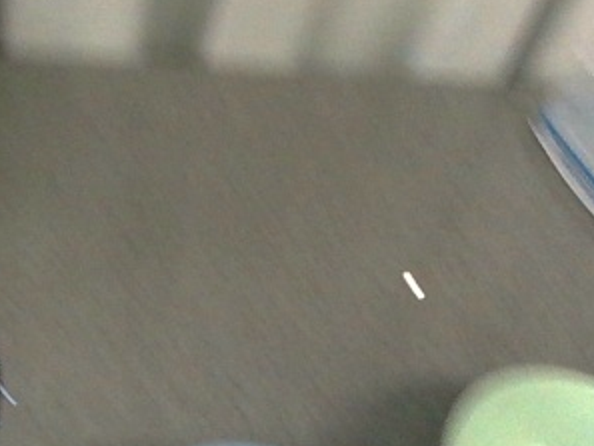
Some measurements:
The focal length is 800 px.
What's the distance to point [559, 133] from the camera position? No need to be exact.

60 centimetres

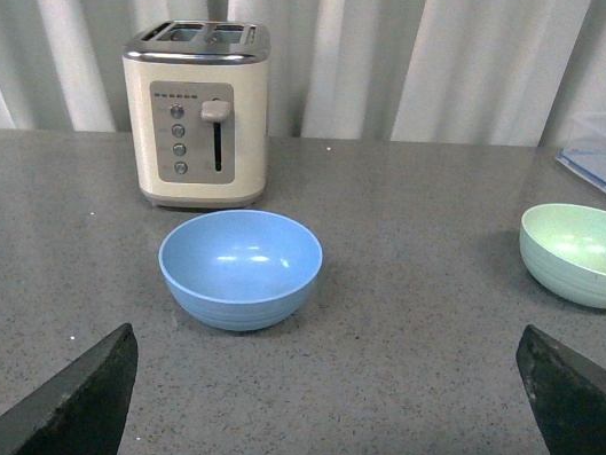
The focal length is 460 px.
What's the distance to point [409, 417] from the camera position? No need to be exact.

31 centimetres

